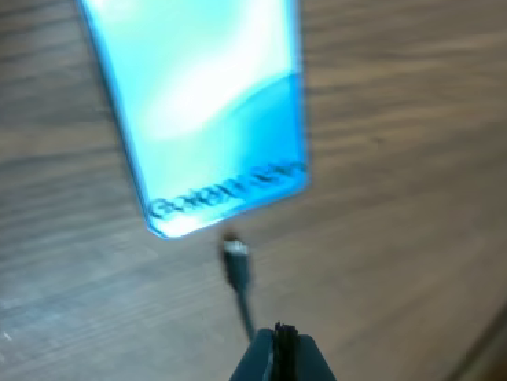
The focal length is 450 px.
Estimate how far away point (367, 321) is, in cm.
29.5
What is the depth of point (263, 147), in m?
0.19
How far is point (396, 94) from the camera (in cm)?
22.4
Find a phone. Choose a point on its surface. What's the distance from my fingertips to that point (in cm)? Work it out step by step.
Where the fingertips would meet: pixel (286, 353), depth ≈ 9.5 cm
Phone: pixel (190, 13), depth ≈ 15.2 cm
Forward = object depth − fingertip depth = 15.2 − 9.5 = 5.7 cm
Right of the fingertips ≈ -3.3 cm
Down from the fingertips ≈ -9.6 cm
Straight-line distance = √(forward² + right² + down²) = √(5.7² + (-3.3)² + (-9.6)²) = 11.6 cm
